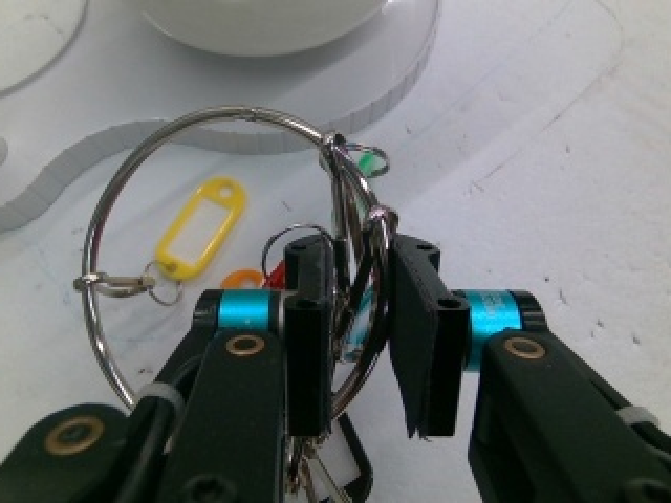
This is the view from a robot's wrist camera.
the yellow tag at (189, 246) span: 4.8 centimetres
